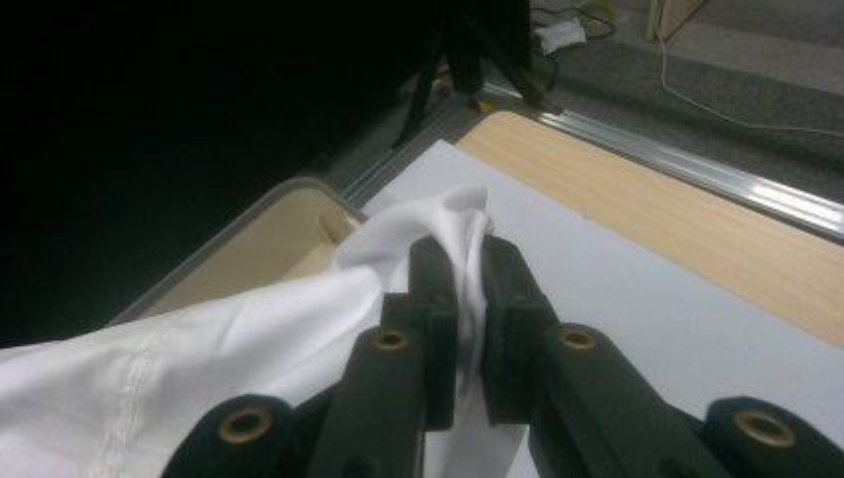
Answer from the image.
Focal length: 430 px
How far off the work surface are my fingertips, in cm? The drop is 27.4 centimeters.
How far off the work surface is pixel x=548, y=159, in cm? It's 0.0 centimeters up.
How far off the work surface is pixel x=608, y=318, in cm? It's 2.3 centimeters up.
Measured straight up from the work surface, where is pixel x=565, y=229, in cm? Its height is 2.3 centimeters.
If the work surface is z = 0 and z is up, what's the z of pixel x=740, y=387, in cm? Its height is 2.2 centimeters.
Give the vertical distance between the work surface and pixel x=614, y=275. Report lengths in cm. Its height is 2.3 centimeters.
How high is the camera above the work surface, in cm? The camera is at 36.7 centimeters.
